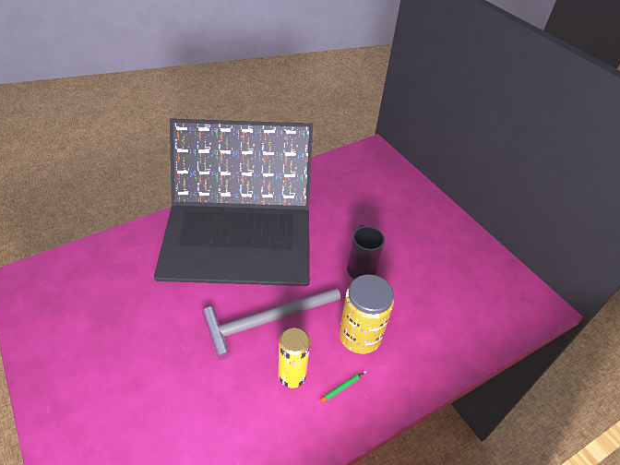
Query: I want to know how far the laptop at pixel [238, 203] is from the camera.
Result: 1.22 meters
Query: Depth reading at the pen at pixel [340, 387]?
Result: 0.92 meters
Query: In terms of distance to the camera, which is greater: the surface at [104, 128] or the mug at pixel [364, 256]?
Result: the surface at [104, 128]
